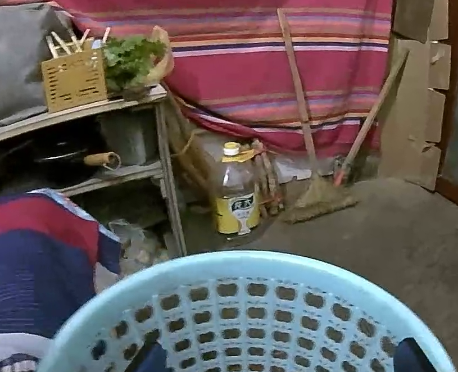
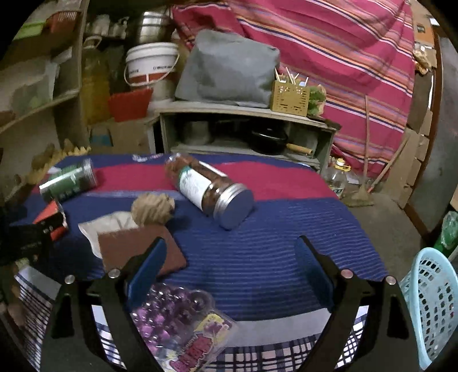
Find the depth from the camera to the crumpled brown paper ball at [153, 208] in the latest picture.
6.8 in.
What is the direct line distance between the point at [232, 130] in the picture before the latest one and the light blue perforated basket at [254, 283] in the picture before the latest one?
41.6 in.
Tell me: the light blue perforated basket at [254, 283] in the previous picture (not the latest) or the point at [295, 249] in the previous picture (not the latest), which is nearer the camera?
The light blue perforated basket at [254, 283] in the previous picture (not the latest).
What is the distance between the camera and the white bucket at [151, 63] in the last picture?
25.2 in.
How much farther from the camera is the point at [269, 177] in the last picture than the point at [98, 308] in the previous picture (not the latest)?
3.6 in.
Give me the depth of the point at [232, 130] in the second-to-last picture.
50.4 in.
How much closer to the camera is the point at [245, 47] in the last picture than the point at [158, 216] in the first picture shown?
21.2 in.
